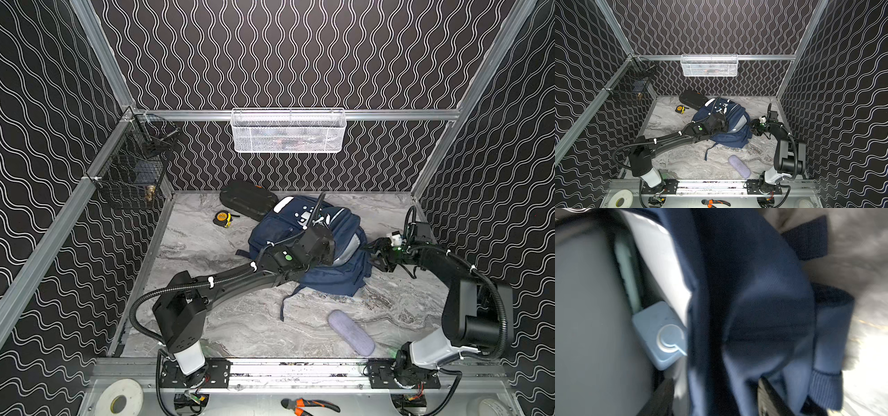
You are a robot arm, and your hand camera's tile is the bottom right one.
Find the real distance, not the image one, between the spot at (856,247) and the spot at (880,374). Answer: 80 millimetres
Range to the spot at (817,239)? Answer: 100 millimetres
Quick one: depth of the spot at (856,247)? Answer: 91 millimetres
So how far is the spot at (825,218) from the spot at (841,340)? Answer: 73 millimetres
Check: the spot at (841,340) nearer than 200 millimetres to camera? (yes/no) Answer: yes
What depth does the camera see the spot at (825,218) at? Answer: 94 millimetres
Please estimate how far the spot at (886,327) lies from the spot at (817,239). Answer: 65 millimetres
